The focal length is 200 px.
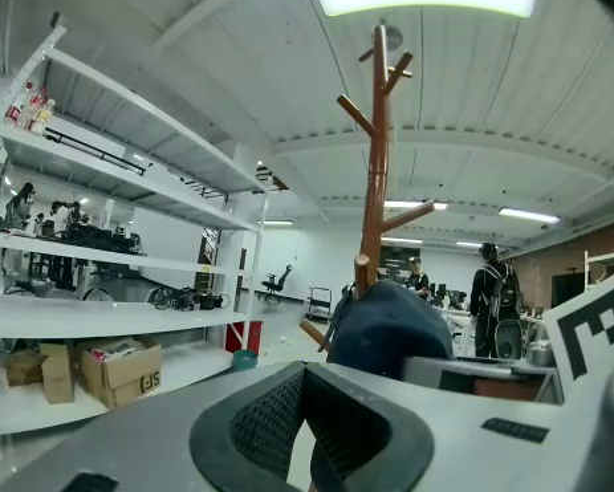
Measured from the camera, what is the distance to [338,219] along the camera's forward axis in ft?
17.032

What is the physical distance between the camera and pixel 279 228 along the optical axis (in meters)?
5.670

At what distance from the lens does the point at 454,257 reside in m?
4.800

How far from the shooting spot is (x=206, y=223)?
6.003 feet

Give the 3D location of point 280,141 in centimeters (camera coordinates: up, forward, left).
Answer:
(153.1, 276.4, 37.2)

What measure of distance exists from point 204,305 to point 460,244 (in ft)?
19.565

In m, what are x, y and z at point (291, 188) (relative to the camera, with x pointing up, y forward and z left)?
(1.071, 3.700, 0.291)

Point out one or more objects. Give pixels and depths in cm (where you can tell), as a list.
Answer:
- cap (389, 326)
- rack (375, 170): 31.3 cm

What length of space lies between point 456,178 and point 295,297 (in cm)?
444.8

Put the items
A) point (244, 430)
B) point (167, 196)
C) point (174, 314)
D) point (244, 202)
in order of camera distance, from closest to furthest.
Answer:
point (244, 430) < point (167, 196) < point (174, 314) < point (244, 202)

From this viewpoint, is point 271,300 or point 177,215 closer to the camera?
point 177,215

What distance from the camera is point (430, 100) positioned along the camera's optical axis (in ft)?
5.303

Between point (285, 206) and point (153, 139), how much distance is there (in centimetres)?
397.8

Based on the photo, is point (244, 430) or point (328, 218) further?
point (328, 218)

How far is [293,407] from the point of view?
80 mm

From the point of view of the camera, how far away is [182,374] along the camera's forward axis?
1.165 metres

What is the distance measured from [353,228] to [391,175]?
6.953 feet

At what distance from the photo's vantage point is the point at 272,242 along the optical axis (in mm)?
5677
